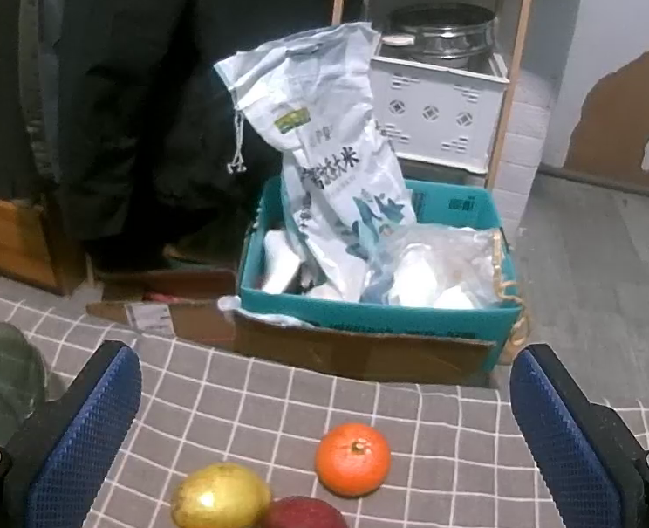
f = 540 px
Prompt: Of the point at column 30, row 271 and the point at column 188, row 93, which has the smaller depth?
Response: That's the point at column 188, row 93.

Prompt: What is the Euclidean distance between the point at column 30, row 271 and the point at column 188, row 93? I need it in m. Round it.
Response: Roughly 0.58 m.

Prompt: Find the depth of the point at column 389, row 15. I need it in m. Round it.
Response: Depth: 0.91 m.

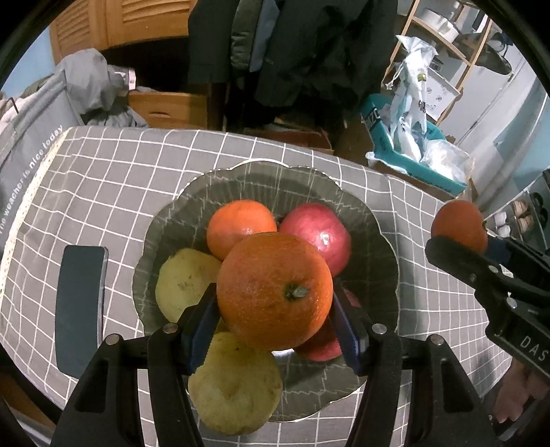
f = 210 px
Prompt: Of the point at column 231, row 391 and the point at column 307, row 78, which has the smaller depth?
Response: That's the point at column 231, row 391.

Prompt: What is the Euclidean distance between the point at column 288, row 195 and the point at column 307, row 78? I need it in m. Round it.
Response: Roughly 0.41 m.

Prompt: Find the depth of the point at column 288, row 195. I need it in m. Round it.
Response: Depth: 0.25 m.

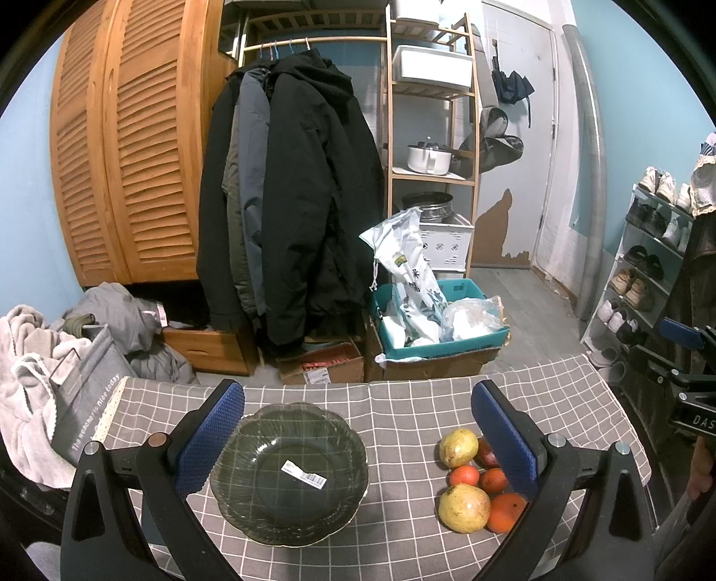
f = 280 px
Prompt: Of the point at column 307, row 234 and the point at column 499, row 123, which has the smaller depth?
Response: That's the point at column 307, row 234.

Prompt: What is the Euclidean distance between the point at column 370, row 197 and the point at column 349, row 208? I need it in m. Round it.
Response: Roughly 0.10 m.

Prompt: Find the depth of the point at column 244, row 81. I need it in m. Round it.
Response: Depth: 0.47 m.

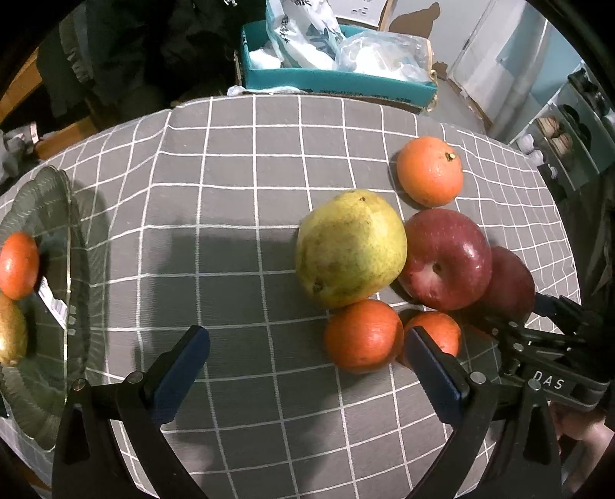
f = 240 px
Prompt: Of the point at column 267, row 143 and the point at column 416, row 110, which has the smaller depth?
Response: That's the point at column 267, row 143.

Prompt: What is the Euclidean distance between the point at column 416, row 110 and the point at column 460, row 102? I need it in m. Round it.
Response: Roughly 1.30 m.

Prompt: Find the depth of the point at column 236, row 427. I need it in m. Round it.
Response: Depth: 0.11 m.

